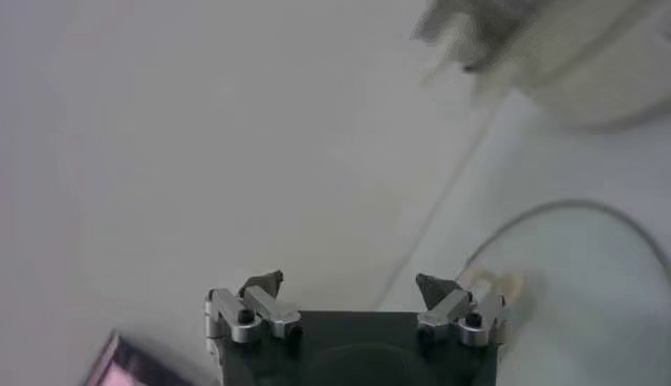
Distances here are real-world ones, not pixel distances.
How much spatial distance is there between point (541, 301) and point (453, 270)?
18.2 centimetres

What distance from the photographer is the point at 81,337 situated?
2.453ft

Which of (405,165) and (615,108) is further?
(405,165)

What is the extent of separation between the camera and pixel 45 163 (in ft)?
2.327

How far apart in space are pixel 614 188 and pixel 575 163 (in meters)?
0.073

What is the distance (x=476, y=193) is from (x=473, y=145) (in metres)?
0.155

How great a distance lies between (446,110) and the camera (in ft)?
2.211

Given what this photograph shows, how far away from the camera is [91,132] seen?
699 mm

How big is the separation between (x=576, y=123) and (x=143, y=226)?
76.0 centimetres

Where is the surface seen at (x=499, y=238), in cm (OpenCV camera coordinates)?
(20.9, 5.7, 44.1)

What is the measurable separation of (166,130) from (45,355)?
1.876 feet

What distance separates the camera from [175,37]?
2.210 ft

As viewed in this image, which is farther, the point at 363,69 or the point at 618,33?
the point at 363,69

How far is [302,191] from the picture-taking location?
69.7 centimetres

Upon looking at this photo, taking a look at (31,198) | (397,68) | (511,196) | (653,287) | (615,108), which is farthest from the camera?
(31,198)

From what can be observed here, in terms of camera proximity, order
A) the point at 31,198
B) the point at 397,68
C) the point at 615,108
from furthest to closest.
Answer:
1. the point at 31,198
2. the point at 397,68
3. the point at 615,108

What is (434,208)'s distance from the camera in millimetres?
689

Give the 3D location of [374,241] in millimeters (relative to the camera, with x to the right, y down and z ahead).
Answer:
(77, 96, 703)

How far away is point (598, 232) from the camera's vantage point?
308 millimetres

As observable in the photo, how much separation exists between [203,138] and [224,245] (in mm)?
222

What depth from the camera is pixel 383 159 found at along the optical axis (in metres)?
0.686

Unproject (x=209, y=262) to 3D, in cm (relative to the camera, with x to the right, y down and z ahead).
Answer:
(-26.7, 14.2, 71.8)

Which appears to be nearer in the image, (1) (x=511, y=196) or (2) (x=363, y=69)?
(1) (x=511, y=196)
